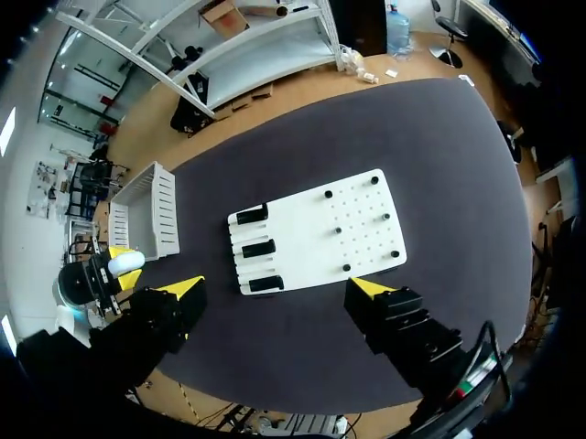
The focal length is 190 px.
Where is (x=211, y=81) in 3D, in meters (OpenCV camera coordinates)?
(-0.646, -1.218, 1.402)

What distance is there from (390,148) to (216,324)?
498 mm

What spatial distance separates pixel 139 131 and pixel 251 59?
6.767ft

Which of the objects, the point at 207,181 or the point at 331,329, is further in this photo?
the point at 207,181

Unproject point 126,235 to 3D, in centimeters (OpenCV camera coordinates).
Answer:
(-56.1, 8.0, 53.3)

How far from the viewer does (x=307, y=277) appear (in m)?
0.307

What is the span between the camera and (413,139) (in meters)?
0.275

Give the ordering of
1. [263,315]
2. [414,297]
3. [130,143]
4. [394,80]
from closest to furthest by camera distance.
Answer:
[414,297], [263,315], [394,80], [130,143]

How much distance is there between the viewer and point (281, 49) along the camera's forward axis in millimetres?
1177

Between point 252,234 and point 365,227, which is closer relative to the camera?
point 365,227

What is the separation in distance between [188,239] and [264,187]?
0.737ft

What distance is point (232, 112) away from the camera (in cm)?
138.6

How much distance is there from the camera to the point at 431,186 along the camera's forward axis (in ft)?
0.839

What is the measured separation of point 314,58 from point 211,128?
102.5 cm

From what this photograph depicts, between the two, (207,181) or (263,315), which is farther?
(207,181)

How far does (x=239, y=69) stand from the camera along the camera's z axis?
129.7cm

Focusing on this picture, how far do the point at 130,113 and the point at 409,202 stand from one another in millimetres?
4326

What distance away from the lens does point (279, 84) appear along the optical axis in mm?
1296

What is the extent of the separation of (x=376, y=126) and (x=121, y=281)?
1.576ft

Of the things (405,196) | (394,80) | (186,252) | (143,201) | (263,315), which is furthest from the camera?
(394,80)

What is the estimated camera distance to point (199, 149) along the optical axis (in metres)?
1.486

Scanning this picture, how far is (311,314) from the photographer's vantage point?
0.299 m

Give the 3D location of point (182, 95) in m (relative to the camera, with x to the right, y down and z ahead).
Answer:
(-0.742, -0.884, 1.113)
